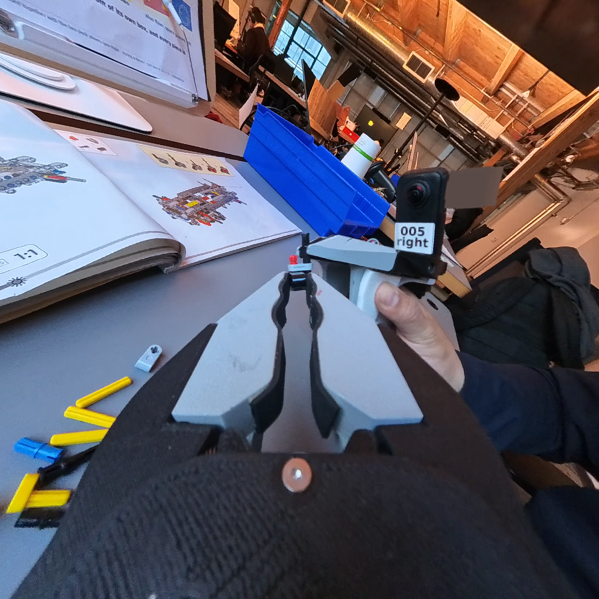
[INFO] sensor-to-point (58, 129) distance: 9.8 inches.
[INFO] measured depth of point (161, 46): 11.5 inches.
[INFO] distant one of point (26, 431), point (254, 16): Point (254, 16).
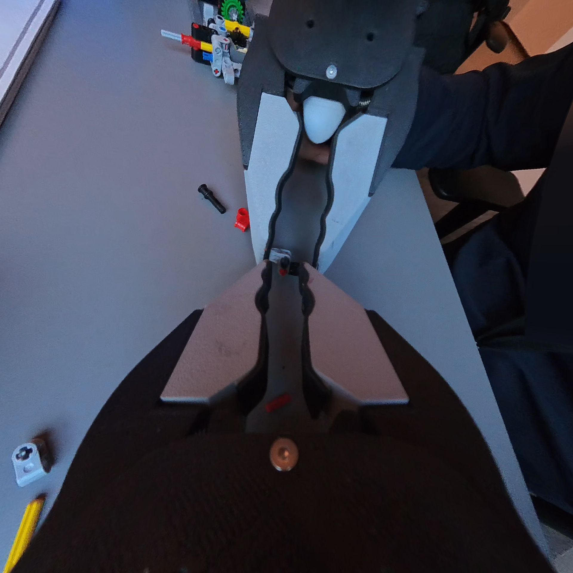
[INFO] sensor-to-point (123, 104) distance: 7.2 inches.
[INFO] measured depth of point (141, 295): 5.5 inches.
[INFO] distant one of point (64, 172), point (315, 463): Point (64, 172).
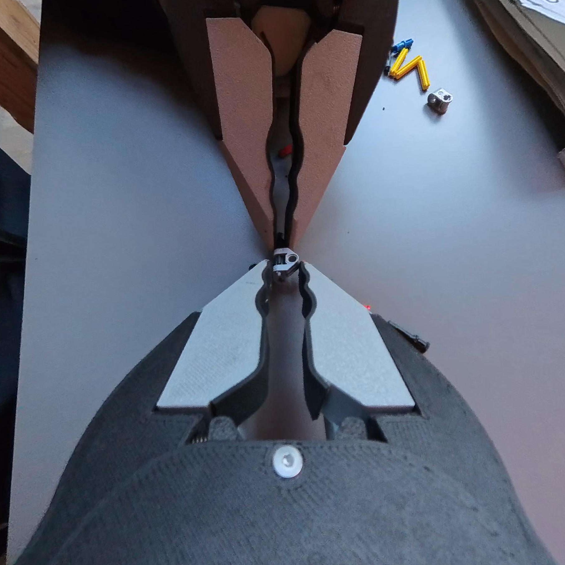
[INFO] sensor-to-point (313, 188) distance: 5.2 inches.
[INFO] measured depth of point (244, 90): 4.4 inches.
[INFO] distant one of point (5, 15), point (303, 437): Point (5, 15).
